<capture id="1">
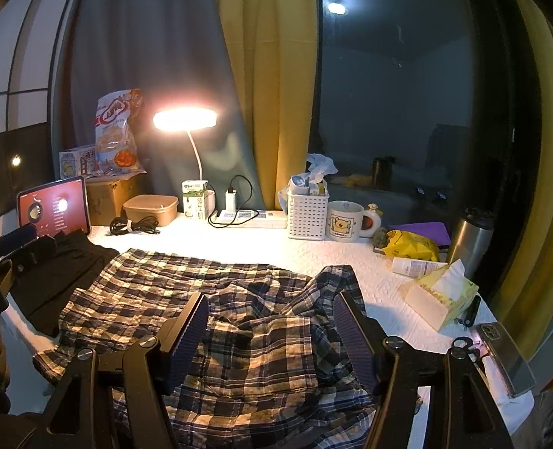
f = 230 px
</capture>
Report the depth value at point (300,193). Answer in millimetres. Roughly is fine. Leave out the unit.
522
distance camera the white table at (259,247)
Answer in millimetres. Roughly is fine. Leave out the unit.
521
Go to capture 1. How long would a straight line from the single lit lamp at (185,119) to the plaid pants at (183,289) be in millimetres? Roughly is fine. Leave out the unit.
380
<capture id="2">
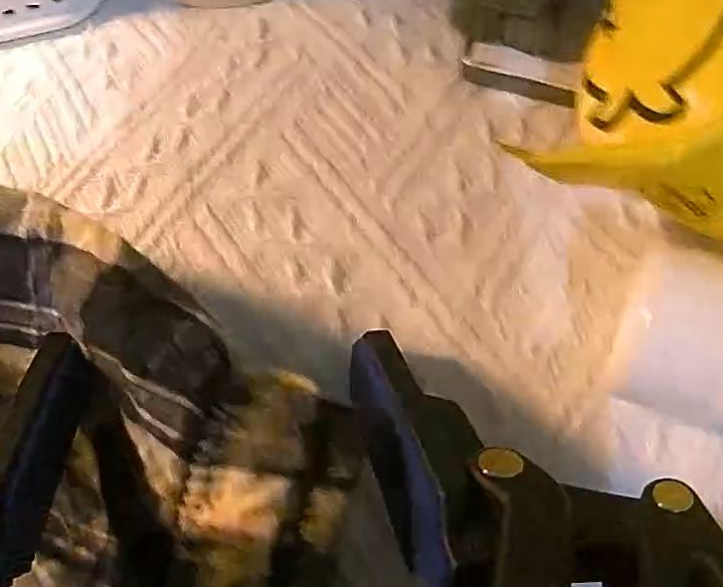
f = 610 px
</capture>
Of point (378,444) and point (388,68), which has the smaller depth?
point (378,444)
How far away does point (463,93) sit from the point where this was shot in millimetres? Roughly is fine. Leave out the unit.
155
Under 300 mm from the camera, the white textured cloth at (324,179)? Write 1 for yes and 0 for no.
1
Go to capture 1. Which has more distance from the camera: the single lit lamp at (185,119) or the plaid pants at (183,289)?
single lit lamp
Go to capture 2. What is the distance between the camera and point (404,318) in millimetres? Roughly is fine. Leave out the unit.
134
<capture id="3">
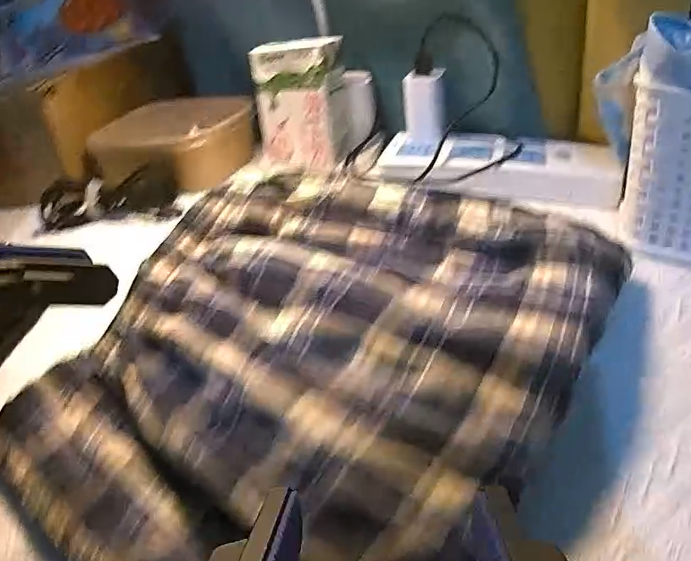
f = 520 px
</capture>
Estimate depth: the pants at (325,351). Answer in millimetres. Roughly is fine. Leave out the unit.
192
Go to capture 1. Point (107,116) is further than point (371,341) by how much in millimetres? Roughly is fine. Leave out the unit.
462
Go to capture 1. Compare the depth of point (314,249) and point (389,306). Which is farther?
point (314,249)
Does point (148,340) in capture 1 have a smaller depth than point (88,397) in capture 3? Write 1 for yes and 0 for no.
1
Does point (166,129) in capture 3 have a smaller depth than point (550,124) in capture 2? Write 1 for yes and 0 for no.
0
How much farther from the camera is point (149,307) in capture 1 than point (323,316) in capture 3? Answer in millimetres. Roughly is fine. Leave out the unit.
100
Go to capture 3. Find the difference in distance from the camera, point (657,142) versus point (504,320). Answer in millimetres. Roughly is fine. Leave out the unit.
55
